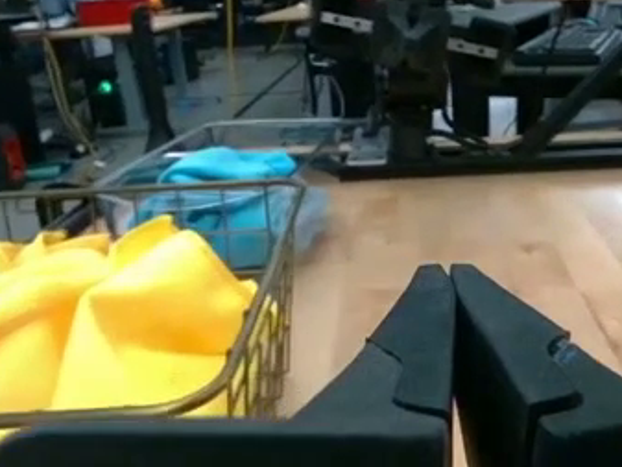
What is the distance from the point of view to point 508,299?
8.7 cm

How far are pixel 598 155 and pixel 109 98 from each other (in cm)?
475.0

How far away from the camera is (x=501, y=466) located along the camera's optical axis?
74 millimetres

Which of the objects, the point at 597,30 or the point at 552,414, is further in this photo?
the point at 597,30

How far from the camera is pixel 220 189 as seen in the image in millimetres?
422

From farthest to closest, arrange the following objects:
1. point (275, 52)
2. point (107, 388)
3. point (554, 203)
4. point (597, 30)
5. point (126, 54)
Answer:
point (275, 52), point (126, 54), point (597, 30), point (554, 203), point (107, 388)

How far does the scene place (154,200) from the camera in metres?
0.470

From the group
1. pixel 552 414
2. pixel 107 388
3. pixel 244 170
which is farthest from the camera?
pixel 244 170

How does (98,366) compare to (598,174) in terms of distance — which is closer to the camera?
(98,366)

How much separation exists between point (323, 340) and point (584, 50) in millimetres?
869

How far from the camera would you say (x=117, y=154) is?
170.30 inches

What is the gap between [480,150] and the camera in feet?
2.534

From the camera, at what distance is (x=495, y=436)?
0.246 feet

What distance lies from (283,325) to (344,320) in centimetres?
10.2

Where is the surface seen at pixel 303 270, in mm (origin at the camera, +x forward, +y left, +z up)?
(562, 5, -33)

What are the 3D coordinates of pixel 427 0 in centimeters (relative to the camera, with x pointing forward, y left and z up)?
(57.6, -11.6, 23.3)

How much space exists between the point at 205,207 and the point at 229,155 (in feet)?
0.352

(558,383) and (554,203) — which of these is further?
(554,203)

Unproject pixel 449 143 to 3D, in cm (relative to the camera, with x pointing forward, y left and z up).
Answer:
(80.9, -19.2, 12.5)

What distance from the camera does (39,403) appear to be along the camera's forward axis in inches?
12.25

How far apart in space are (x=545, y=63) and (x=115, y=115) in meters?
4.448

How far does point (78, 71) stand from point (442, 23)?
473.1cm

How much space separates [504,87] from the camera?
1.111 m
